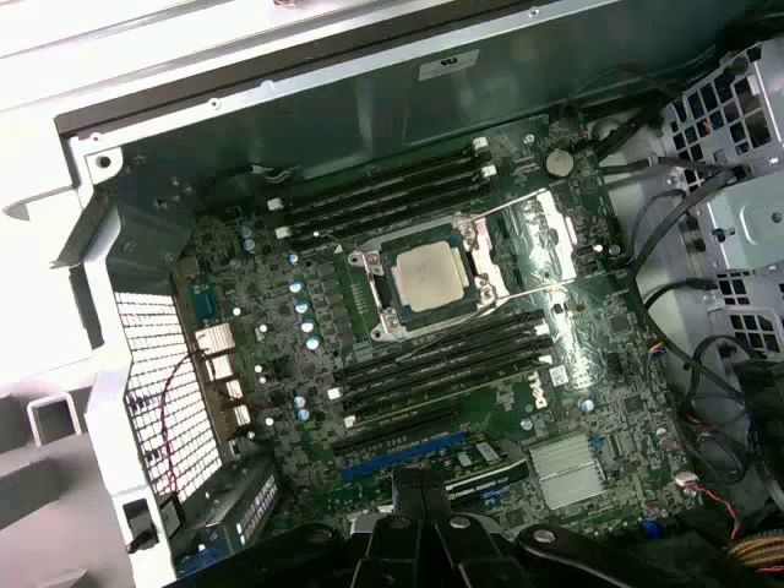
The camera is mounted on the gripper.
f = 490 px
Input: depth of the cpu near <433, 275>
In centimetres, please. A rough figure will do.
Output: 36 centimetres, roughly.
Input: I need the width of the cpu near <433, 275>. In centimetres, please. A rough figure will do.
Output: Around 5 centimetres across.
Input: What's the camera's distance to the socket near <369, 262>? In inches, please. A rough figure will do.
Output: Around 14 inches.
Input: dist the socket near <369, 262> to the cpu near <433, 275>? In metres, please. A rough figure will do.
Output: approx 0.05 metres
